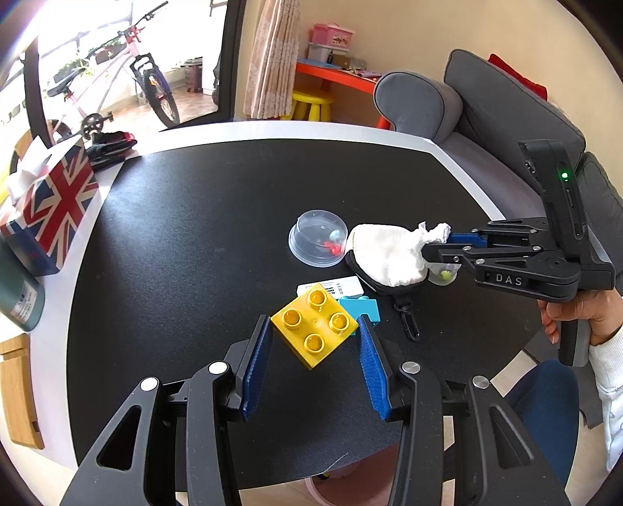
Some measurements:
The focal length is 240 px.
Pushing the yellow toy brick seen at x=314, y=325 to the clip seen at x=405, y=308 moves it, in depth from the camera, farther
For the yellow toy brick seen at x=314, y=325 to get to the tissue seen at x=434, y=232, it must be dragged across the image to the right.
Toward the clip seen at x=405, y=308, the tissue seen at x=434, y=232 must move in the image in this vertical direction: down.
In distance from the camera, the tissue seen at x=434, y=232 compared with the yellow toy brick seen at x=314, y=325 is farther.
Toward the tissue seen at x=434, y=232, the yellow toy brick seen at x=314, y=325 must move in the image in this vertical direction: up.
